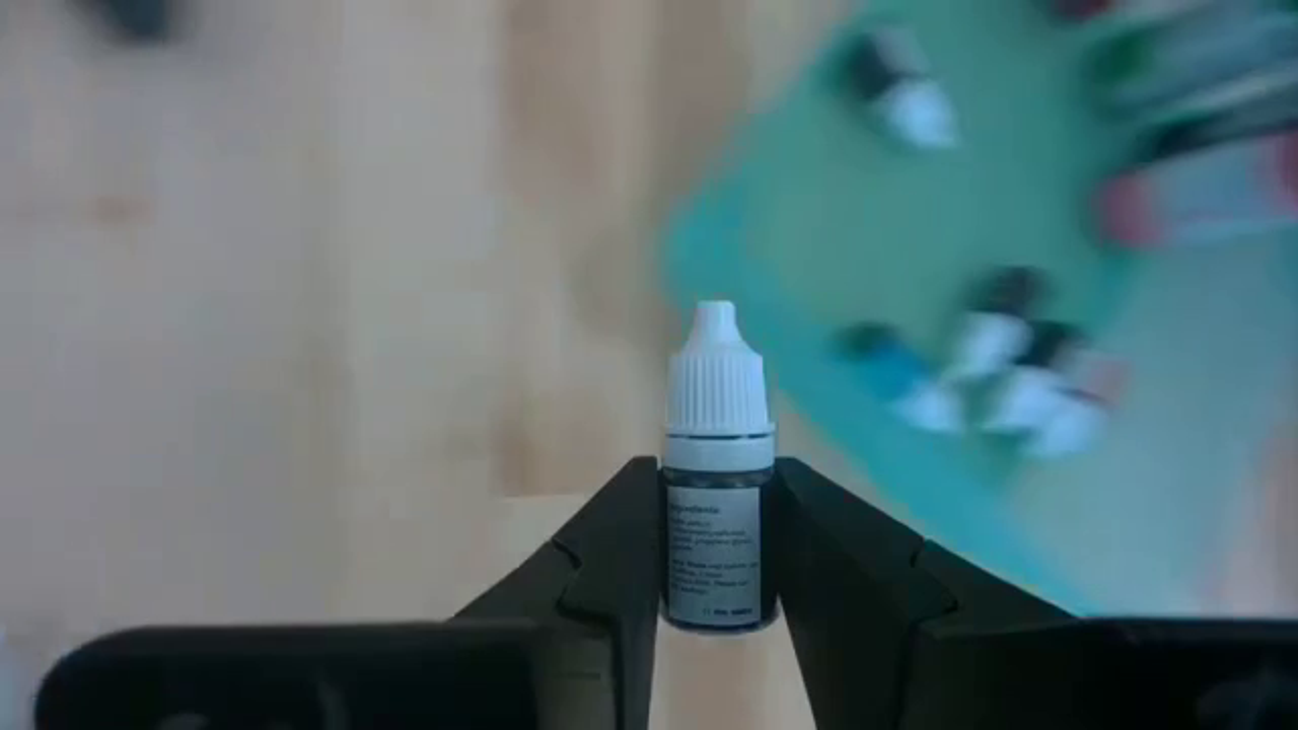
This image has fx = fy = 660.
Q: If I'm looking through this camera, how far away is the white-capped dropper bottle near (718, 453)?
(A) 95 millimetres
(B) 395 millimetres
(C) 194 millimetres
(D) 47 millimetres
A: A
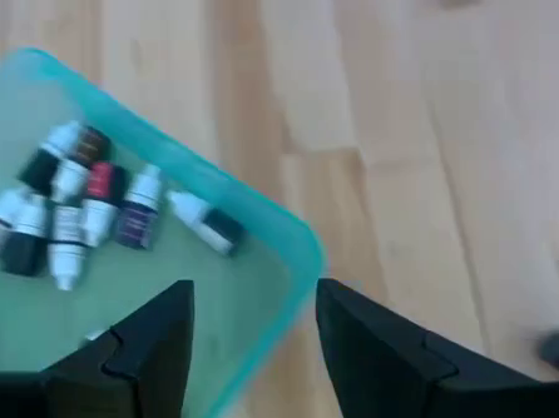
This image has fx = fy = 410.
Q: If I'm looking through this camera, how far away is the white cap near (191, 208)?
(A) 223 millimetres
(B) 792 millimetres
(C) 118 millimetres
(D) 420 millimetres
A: A
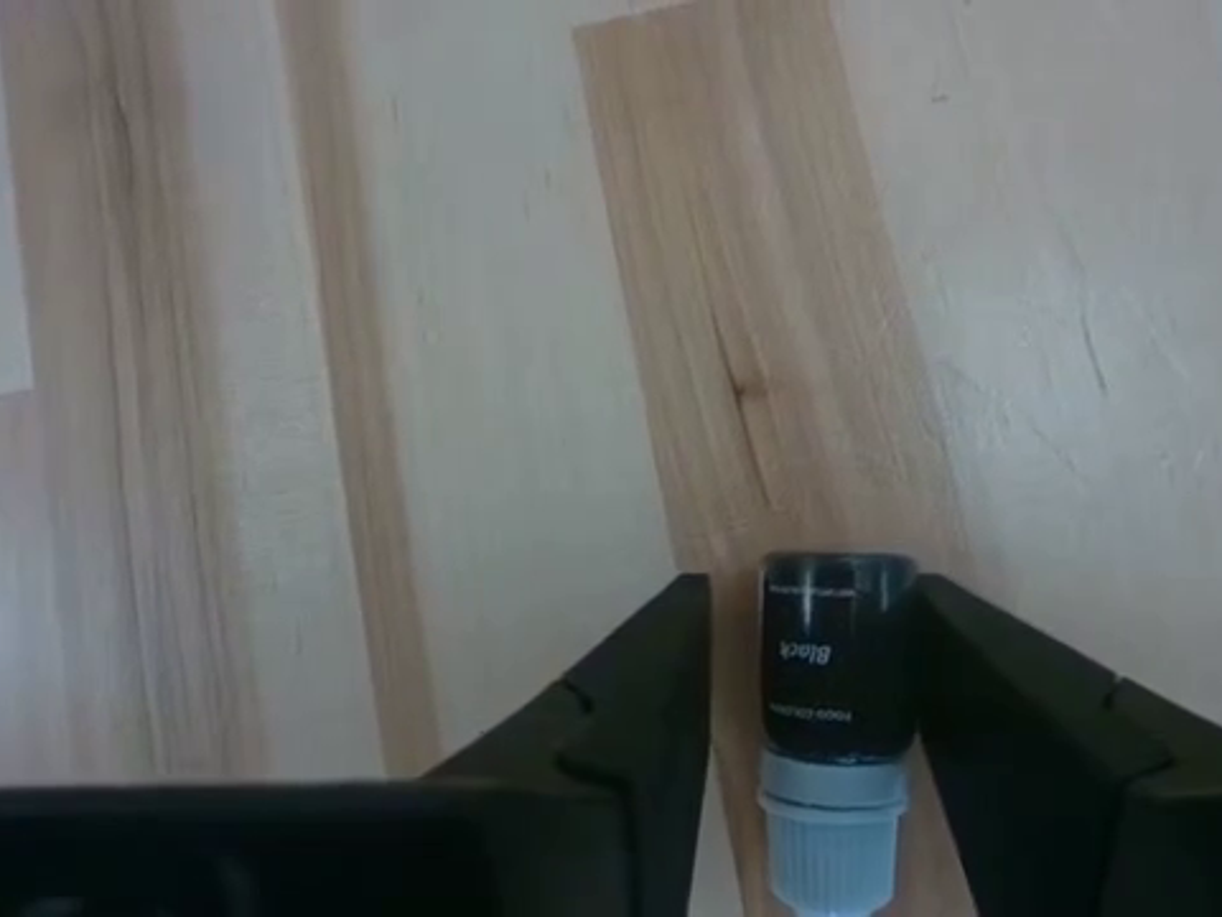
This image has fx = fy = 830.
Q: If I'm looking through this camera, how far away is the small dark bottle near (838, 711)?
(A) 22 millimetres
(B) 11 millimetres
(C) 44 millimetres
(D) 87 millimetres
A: D
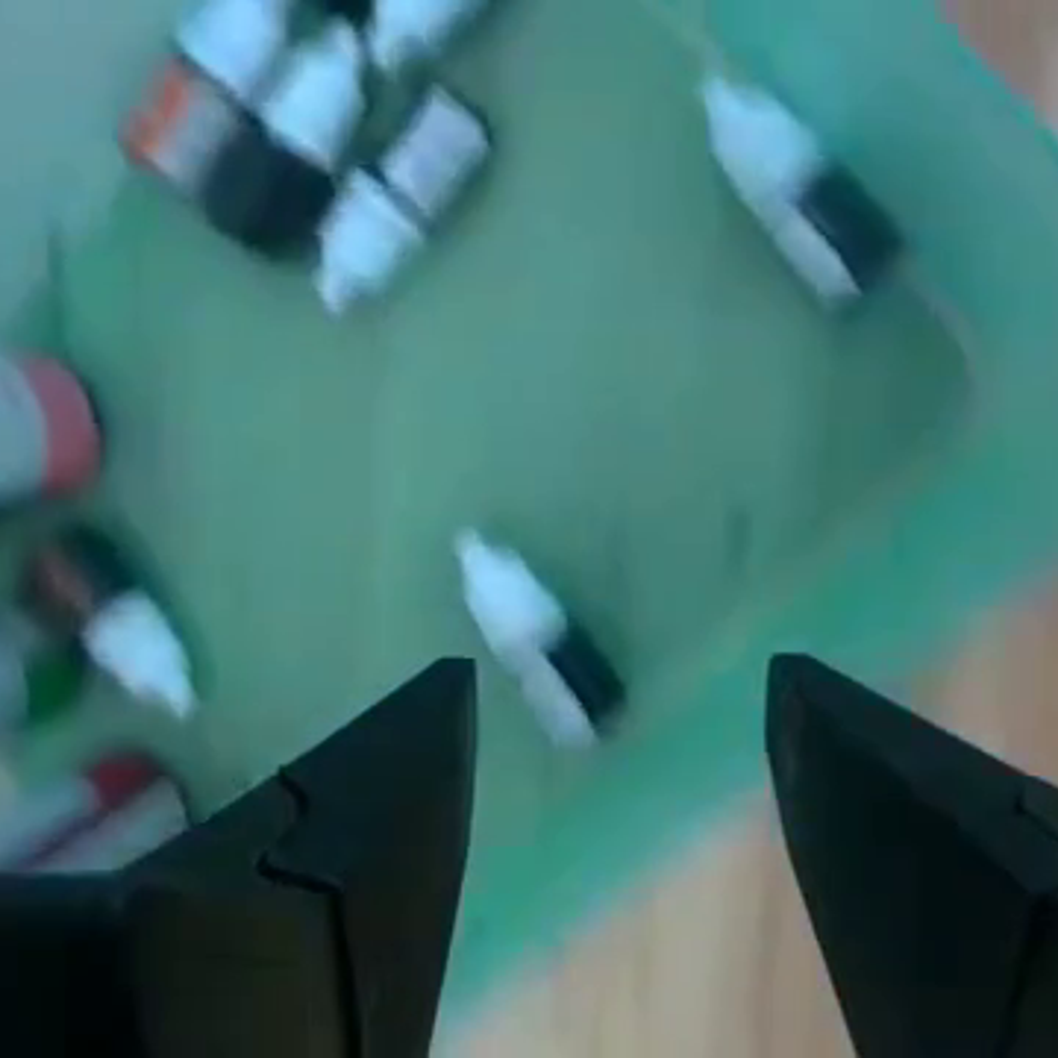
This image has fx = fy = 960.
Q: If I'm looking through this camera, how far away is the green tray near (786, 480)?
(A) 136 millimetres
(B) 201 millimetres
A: B
